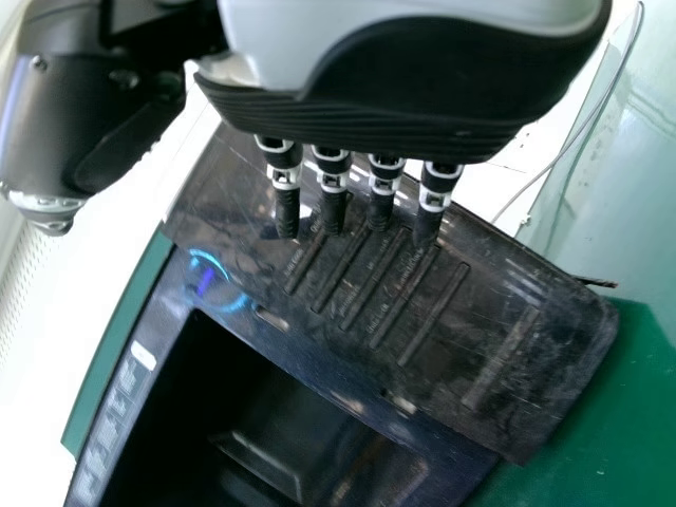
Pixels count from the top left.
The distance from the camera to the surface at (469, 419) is 173 mm.
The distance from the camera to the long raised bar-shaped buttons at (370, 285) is 173 mm.
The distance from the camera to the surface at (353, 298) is 174 mm.
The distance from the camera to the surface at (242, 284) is 180 mm.
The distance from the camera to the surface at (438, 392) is 174 mm.
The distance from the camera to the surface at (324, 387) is 191 mm.
